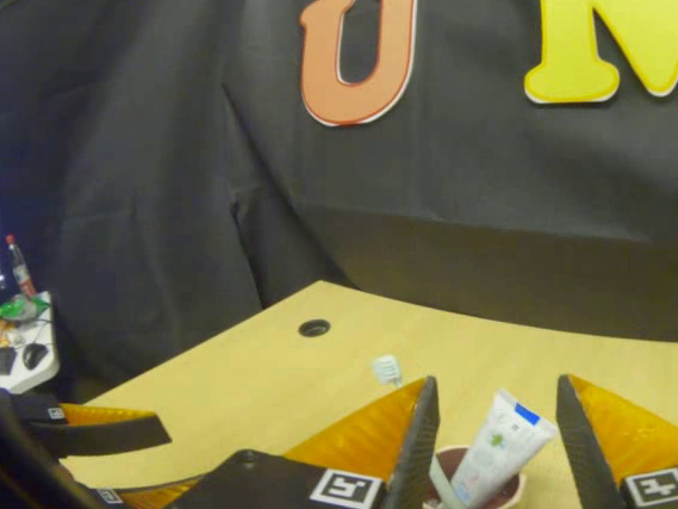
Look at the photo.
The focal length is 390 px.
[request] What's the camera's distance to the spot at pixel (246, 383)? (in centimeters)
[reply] approx. 50.1 cm
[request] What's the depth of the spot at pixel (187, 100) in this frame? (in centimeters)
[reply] approx. 74.4 cm
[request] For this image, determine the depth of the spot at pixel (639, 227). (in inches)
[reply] approx. 12.1 in
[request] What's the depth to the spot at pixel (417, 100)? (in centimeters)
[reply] approx. 47.6 cm
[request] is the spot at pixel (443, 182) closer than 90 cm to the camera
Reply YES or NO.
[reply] YES
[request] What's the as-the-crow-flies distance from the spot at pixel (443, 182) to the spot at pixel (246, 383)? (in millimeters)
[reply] approx. 414 mm
